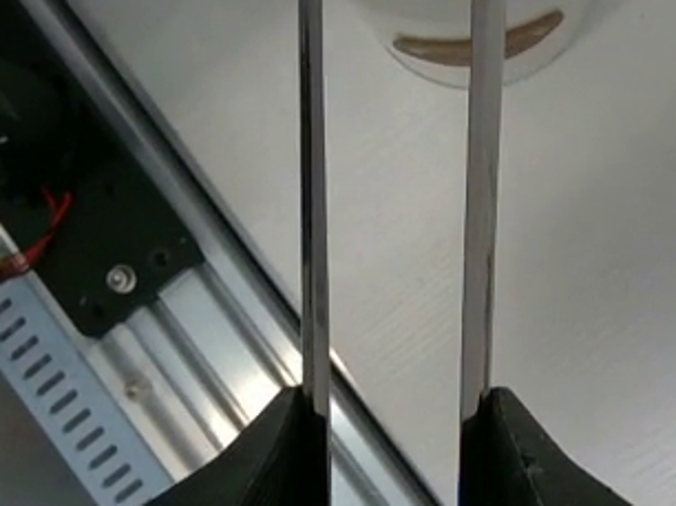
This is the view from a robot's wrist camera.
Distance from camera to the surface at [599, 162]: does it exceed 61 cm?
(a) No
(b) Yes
a
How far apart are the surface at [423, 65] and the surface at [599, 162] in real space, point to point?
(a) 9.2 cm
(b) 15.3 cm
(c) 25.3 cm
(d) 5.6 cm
a
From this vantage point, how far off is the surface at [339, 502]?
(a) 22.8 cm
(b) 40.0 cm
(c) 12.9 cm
b
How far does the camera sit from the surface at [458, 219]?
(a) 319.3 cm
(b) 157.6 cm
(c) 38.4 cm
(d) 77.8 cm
c
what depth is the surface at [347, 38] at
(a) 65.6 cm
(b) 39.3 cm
b
